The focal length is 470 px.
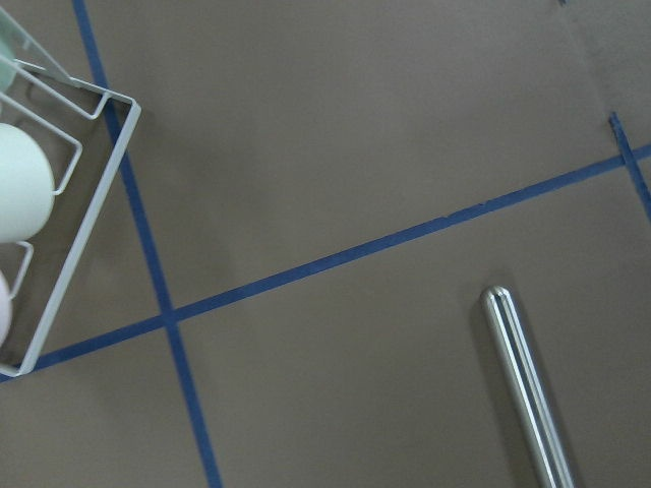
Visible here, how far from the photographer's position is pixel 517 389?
1.181ft

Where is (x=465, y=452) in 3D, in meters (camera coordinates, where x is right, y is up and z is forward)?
(0.107, -0.159, 0.364)

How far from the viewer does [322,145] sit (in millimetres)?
391

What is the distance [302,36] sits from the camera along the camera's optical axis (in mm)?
402

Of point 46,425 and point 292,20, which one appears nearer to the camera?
point 46,425

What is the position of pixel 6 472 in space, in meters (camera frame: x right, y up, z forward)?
(-0.239, -0.169, 0.351)

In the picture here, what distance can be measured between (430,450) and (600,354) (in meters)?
0.156

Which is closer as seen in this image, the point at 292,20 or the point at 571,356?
the point at 571,356

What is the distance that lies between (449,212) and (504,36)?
0.541 feet

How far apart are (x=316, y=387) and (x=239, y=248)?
125 mm

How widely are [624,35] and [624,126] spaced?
0.278ft

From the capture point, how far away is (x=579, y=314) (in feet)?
1.248

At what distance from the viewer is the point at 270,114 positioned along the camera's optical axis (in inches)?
15.46

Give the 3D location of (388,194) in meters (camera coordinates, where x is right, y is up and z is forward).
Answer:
(0.051, 0.043, 0.388)

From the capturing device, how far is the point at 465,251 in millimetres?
384

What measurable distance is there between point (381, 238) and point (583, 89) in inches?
8.59

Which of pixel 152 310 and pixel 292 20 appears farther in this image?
pixel 292 20

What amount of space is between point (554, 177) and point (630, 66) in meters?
0.124

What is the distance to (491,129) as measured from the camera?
1.304 ft

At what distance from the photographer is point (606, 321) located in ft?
1.248

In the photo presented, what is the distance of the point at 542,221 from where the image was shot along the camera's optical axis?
0.389 metres
